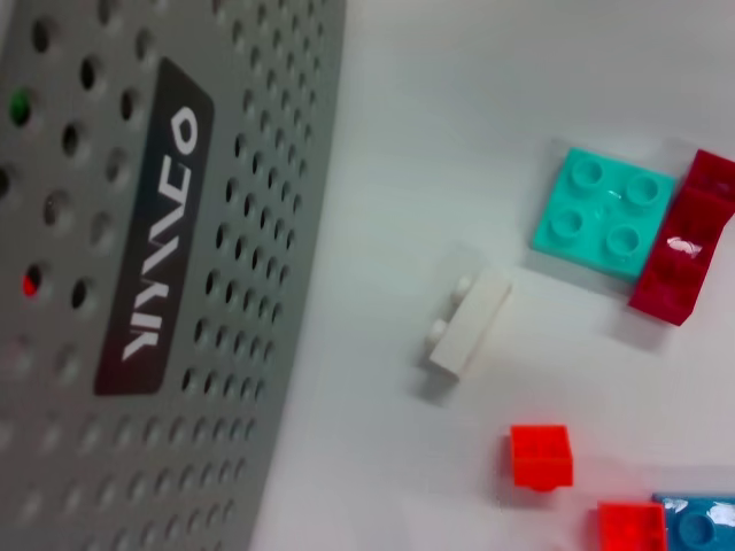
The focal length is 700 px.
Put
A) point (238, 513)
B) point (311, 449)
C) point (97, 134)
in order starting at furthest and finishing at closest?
point (311, 449) > point (238, 513) > point (97, 134)

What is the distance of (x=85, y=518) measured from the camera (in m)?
0.12

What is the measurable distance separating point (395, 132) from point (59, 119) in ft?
0.48

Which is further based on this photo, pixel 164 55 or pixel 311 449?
pixel 311 449

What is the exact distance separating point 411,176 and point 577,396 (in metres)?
0.09

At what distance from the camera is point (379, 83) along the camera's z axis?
0.23 meters

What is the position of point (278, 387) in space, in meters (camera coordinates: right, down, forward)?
(-0.023, 0.030, 0.197)

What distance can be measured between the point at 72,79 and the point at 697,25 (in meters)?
0.19

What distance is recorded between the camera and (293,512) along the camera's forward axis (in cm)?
21.2

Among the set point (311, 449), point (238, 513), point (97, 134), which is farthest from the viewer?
point (311, 449)

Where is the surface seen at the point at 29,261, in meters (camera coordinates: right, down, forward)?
(-0.044, -0.003, 0.094)

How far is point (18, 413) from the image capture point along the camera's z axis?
3.79 inches

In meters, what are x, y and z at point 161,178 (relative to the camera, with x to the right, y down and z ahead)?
(-0.034, -0.018, 0.121)

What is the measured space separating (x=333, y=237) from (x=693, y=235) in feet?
0.35

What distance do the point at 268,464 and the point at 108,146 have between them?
119 mm

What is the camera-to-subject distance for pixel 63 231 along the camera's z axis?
0.10 m

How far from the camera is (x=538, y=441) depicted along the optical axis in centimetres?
19.3

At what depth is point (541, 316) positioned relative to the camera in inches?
8.24

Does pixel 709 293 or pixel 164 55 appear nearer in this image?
pixel 164 55

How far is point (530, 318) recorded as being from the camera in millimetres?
210

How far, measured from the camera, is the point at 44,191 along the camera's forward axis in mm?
95

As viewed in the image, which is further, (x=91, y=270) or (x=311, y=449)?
(x=311, y=449)

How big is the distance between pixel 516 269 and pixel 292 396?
0.262 feet
